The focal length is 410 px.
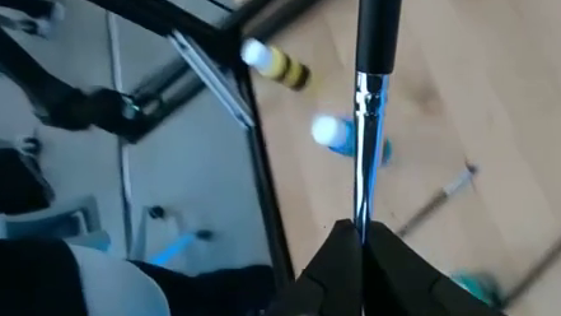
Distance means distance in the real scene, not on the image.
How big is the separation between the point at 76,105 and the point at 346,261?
679mm

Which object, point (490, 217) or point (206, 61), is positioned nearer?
point (490, 217)

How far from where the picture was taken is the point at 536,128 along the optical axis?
0.341 m

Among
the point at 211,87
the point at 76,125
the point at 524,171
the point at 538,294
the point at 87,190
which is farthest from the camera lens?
the point at 87,190

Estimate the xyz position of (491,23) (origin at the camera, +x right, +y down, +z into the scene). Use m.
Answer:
(0.206, -0.131, 0.386)

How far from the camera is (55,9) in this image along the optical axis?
11.770 feet

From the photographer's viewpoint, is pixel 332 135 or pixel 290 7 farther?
pixel 290 7

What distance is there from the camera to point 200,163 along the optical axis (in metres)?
1.923

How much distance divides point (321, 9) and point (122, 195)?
6.795 feet

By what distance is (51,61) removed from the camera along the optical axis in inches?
136.29

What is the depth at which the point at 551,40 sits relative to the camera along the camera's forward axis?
346 mm

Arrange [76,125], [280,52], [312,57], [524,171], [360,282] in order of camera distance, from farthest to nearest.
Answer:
[76,125] → [312,57] → [280,52] → [524,171] → [360,282]

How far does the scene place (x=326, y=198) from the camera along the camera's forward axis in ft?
1.568

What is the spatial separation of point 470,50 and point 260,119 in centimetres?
28.7

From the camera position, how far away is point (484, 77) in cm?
38.1

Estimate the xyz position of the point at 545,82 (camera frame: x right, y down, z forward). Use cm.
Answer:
(23.4, -6.7, 34.4)

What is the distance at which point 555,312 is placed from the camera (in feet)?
1.004

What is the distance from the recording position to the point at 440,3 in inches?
16.78

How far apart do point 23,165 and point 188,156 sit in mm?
653

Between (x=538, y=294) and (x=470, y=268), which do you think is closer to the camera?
(x=538, y=294)

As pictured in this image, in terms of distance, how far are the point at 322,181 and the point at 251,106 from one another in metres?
0.172

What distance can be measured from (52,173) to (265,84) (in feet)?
9.549

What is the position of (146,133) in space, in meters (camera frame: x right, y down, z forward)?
(-0.231, -0.043, 0.754)
